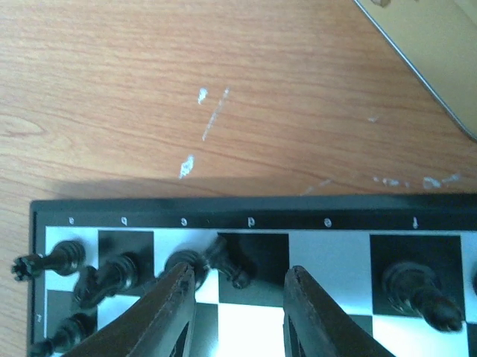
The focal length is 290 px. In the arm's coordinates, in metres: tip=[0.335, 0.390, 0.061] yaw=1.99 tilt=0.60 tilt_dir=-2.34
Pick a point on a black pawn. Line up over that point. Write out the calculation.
Black pawn: pixel (67, 256)
Going straight down, the gripper lands at: (260, 257)
Offset right in the picture ≈ -0.092 m
Offset up in the picture ≈ -0.002 m
Picture right, in the arm's axes = (cos(yaw), sin(yaw)) = (cos(1.99), sin(1.99)) = (-0.407, 0.913)
Picture up, in the arm's axes = (-sin(yaw), cos(yaw)) = (-0.913, -0.407)
Move = offset right * picture right + offset up * picture up = -0.092 * (-0.407, 0.913) + (-0.002) * (-0.913, -0.407) = (0.039, -0.083) m
Target = tip + move = (0.335, 0.390) + (0.039, -0.083) = (0.374, 0.307) m
Distance to move = sqrt(0.039^2 + (-0.083)^2) = 0.092 m
Already lined up (within 0.02 m)? 0.092 >= 0.02, so no
